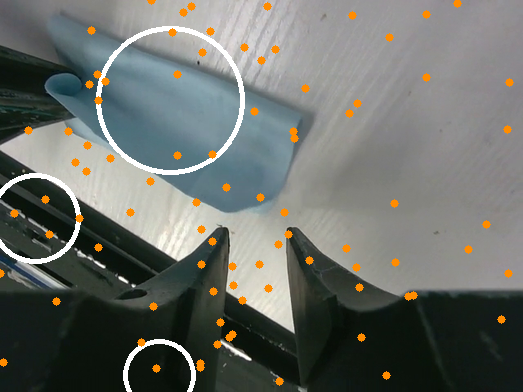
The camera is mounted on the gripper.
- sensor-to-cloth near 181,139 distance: 17.0 cm.
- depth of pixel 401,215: 15.0 cm.
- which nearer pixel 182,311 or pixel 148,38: Pixel 182,311.
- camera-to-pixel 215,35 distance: 14.3 cm.
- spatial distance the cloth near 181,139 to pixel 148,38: 5.0 cm.
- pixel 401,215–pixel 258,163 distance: 7.3 cm.
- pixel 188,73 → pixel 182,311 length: 12.3 cm.
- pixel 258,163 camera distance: 16.2 cm.
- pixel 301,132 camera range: 14.9 cm.
